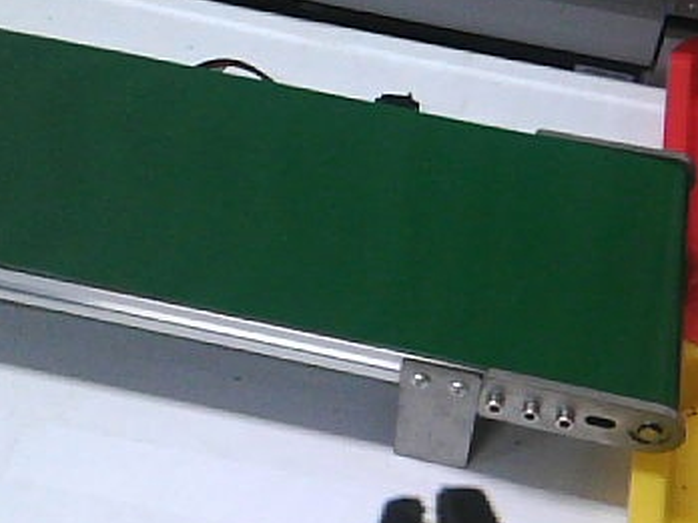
Question: So how far away from us is the point at <177, 477> in this picture? Answer in metres.
Answer: about 0.430 m

Question: which of the point at <5, 443> and the point at <604, 115> does the camera see from farther away
Answer: the point at <604, 115>

Question: How far away does the point at <372, 395> sit from the point where this was shot? Answer in metres.
Answer: about 0.460 m

Question: What's the camera depth reading for the point at <592, 343>? Answer in metres.
Answer: about 0.393 m

